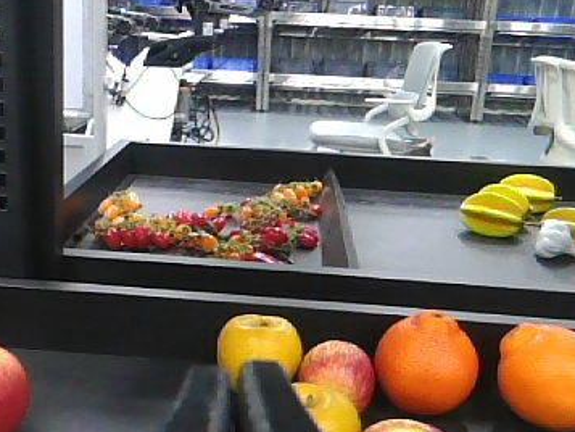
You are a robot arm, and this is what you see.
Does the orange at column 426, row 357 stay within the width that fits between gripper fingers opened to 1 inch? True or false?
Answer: false
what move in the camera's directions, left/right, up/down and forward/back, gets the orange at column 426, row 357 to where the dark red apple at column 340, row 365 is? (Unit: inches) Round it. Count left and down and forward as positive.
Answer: [3, 0, 0]
